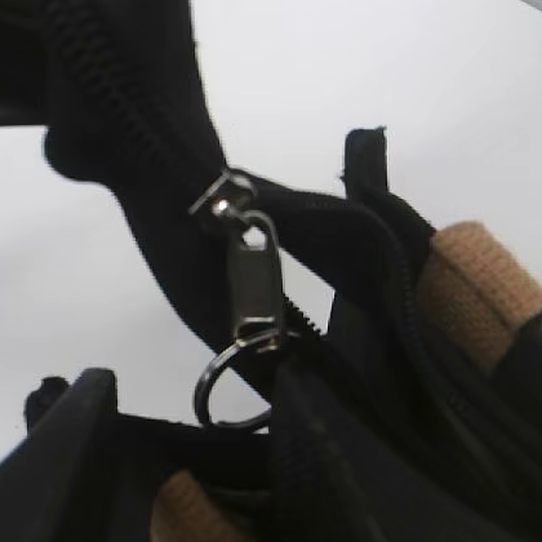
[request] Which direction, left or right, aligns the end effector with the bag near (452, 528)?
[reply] right
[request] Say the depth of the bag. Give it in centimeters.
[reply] 6.9 cm
